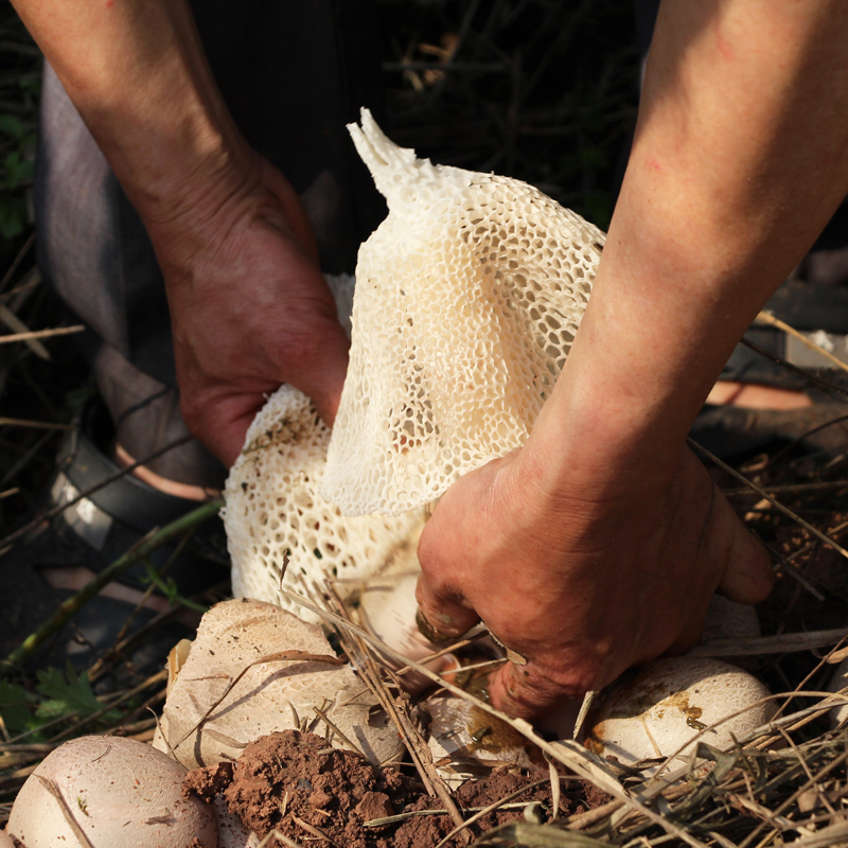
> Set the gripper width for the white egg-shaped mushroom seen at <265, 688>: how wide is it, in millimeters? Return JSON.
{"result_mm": 55}
